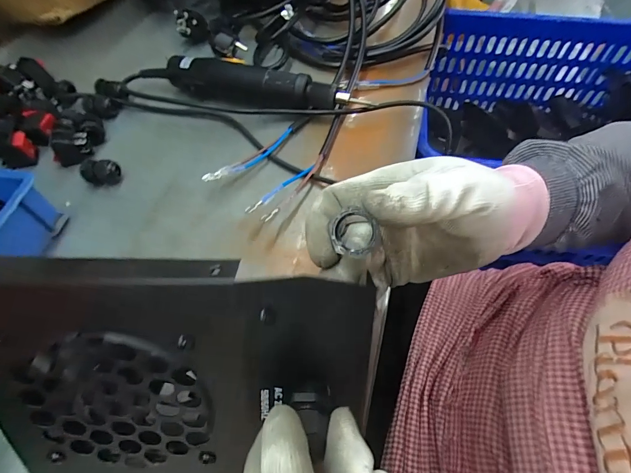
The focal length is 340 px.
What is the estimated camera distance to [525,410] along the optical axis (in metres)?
0.24

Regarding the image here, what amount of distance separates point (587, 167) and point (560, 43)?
2.110 ft

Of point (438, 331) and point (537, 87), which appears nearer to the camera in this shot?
point (438, 331)

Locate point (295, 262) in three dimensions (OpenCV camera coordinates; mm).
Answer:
(-17, 22, 296)

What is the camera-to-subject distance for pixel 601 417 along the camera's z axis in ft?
0.61

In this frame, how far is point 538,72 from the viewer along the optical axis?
73.9 centimetres

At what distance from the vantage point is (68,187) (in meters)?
0.35

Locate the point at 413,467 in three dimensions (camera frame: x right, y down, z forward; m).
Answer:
(0.084, 0.198, 0.293)

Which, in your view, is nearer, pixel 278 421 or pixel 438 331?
pixel 278 421

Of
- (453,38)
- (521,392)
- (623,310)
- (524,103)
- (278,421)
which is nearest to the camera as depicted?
(278,421)

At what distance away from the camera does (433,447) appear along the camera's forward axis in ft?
0.97

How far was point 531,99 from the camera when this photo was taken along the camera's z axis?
2.574 feet

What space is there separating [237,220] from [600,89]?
2.840 ft

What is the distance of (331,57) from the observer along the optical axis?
447 millimetres

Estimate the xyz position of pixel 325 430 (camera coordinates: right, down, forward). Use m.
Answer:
(0.004, 0.086, 0.152)

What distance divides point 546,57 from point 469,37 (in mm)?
171

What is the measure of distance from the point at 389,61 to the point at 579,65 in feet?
1.79

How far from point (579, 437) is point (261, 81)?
0.42 meters

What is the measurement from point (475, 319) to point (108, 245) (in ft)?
1.15

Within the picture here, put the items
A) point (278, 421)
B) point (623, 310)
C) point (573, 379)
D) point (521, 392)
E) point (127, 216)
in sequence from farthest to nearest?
point (127, 216)
point (521, 392)
point (573, 379)
point (623, 310)
point (278, 421)

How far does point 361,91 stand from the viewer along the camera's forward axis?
1.391ft

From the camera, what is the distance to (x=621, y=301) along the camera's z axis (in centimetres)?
20.3

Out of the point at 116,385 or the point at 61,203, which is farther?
the point at 61,203
